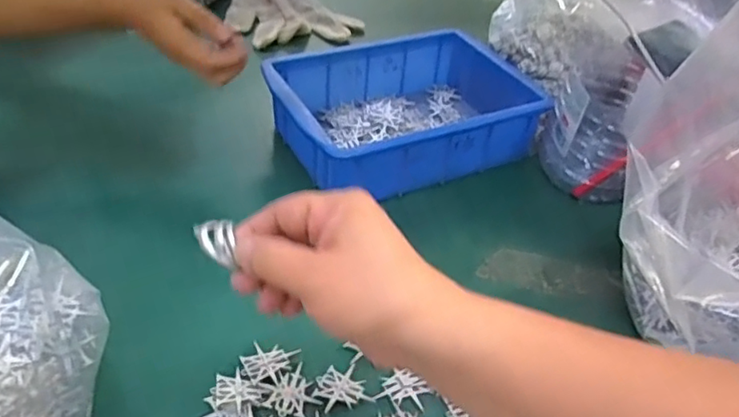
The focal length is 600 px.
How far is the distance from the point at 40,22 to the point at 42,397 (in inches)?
16.17

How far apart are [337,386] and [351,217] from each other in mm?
161

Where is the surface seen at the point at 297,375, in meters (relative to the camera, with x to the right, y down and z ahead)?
(-0.048, 0.112, 0.399)

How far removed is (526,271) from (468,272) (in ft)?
0.162

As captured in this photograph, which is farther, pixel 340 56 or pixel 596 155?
pixel 340 56

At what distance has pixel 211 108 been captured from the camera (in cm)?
63.7

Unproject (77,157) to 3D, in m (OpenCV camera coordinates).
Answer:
(-0.278, -0.048, 0.571)

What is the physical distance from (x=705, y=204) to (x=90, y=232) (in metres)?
0.502

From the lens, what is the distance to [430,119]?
64.0cm

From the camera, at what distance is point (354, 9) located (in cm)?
95.1

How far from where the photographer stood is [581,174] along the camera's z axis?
0.550 metres

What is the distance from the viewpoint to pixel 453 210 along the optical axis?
546 millimetres

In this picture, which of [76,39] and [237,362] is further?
[76,39]

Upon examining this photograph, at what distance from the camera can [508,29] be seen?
2.102ft

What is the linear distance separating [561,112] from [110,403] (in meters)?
0.438

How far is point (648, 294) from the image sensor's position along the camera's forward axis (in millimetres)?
446

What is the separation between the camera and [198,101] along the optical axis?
646 mm

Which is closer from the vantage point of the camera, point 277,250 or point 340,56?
point 277,250

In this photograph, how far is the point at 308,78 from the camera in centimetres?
61.5

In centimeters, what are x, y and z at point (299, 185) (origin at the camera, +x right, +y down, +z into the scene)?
(-6.4, -2.1, 55.0)

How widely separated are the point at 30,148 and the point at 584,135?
0.513m

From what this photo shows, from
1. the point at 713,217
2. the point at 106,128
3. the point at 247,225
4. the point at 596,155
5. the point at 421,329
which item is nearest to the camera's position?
the point at 421,329

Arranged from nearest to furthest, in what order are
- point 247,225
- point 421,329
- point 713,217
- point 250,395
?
point 421,329, point 247,225, point 250,395, point 713,217
